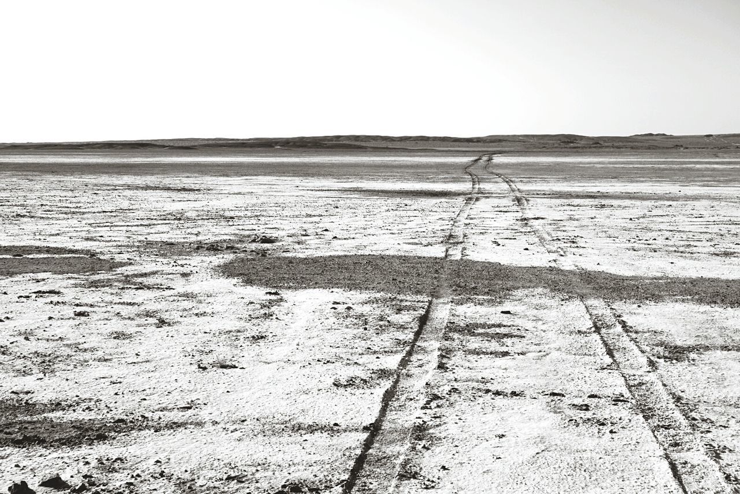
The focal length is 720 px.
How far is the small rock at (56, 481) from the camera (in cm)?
331.1
